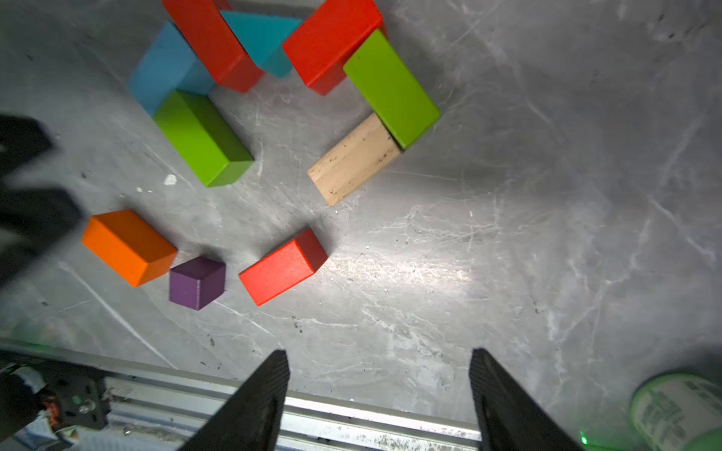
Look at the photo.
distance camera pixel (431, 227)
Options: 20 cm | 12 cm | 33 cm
20 cm
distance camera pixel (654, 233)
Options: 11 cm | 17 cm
17 cm
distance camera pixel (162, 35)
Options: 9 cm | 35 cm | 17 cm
17 cm
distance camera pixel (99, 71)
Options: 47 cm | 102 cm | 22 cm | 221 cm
22 cm
